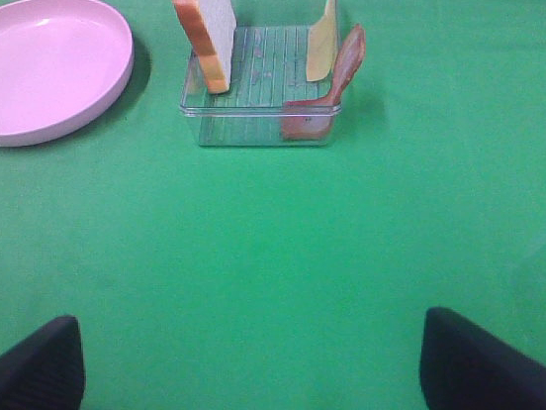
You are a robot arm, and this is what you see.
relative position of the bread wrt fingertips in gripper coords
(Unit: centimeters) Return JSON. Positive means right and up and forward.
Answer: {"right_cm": -2.7, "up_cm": 8.0, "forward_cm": 34.9}
